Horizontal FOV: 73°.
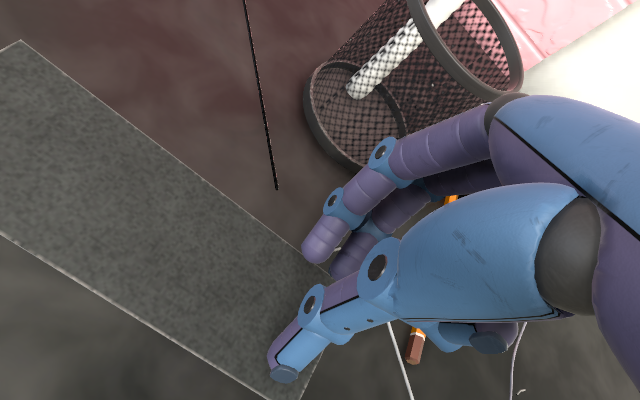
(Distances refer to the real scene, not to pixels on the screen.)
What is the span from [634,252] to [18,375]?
6.91 inches

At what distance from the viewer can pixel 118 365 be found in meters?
0.162

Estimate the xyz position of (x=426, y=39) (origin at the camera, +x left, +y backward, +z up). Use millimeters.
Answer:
(-48, -195, 72)

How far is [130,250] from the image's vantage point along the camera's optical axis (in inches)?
7.05

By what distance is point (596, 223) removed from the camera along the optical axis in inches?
3.02

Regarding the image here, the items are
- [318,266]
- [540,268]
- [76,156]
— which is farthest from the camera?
[318,266]

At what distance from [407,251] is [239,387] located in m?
0.116

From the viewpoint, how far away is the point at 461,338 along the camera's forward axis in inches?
5.42

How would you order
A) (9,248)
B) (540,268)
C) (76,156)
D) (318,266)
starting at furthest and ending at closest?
1. (318,266)
2. (76,156)
3. (9,248)
4. (540,268)

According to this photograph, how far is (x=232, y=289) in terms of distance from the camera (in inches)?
7.81

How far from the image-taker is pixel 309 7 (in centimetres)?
31.0

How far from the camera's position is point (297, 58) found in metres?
0.283

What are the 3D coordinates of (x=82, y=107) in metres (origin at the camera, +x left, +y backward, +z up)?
(0.103, -0.189, 0.040)

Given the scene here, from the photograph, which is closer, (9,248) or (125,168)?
(9,248)

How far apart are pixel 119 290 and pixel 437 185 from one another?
0.134m

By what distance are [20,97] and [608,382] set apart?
443mm

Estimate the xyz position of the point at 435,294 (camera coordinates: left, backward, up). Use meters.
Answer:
(-0.027, -0.102, -0.022)

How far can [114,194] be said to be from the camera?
0.184 metres

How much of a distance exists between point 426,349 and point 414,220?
0.269 ft

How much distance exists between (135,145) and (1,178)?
0.052 meters

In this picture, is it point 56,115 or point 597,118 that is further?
point 56,115

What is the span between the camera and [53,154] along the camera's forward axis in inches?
6.92

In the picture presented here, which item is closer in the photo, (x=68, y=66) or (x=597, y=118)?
(x=597, y=118)
